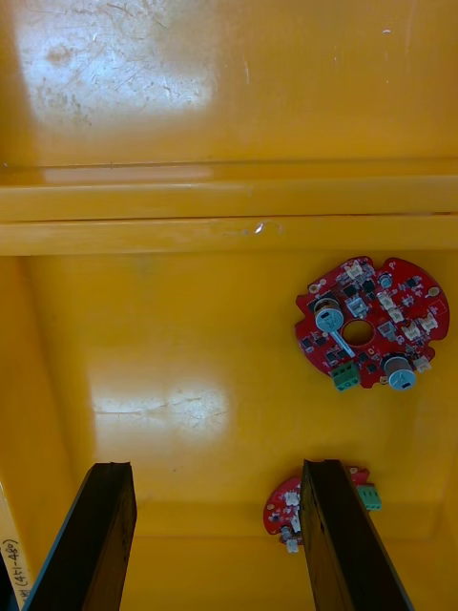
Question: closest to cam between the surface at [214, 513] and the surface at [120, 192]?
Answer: surface at [120, 192]

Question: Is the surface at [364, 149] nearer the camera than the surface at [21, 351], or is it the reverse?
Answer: surface at [364, 149]

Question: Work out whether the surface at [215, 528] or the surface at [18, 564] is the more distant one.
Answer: surface at [215, 528]

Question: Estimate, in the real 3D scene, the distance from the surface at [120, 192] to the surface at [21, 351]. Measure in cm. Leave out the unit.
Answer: 14.8

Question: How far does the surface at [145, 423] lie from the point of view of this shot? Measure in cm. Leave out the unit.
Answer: 28.2

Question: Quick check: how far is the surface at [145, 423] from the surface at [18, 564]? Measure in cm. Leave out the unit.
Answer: 12.3

